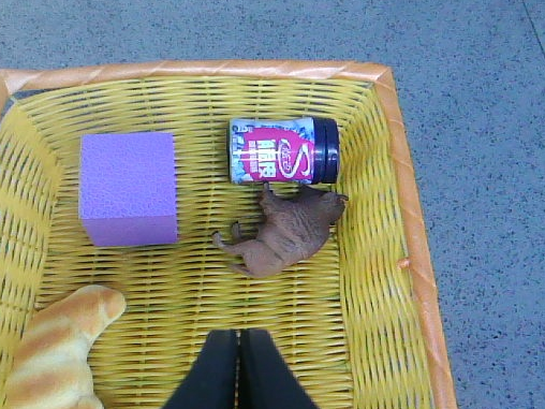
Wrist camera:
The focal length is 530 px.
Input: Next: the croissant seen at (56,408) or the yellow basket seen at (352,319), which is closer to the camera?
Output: The croissant
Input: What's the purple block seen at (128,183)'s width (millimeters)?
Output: Roughly 60 mm
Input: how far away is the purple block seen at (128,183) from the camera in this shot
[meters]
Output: Roughly 0.341 m
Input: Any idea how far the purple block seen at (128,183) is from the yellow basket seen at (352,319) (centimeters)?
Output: Roughly 17.5 cm
